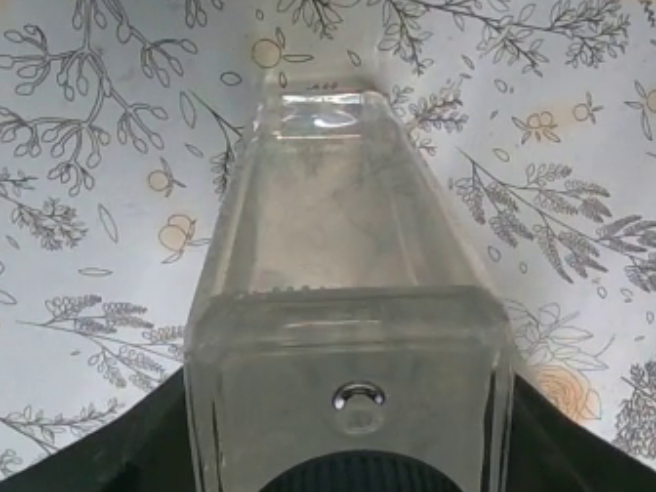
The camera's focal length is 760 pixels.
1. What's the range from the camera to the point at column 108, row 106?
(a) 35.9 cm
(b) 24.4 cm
b
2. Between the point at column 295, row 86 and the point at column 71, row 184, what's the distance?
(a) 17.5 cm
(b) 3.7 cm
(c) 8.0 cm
c
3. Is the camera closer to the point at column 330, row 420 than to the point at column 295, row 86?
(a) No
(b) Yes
b
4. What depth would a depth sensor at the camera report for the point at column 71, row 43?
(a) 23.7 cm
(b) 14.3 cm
a
